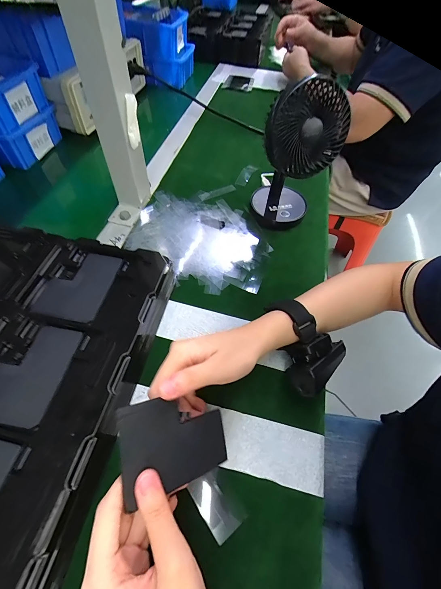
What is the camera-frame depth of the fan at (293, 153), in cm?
37.2
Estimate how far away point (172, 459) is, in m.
0.21
